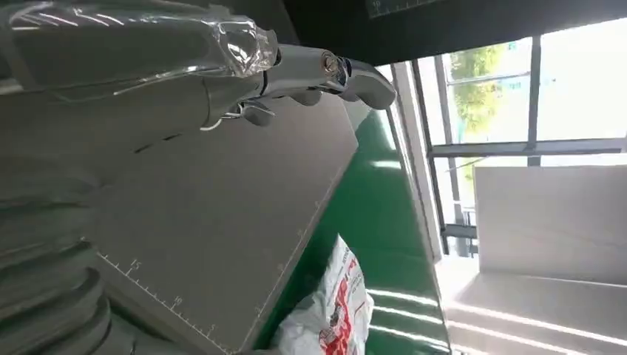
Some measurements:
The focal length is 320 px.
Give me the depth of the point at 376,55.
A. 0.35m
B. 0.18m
A
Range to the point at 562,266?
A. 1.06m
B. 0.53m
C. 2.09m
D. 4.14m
C
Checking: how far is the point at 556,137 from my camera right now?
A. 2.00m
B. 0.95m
A
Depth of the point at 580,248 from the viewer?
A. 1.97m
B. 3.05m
A
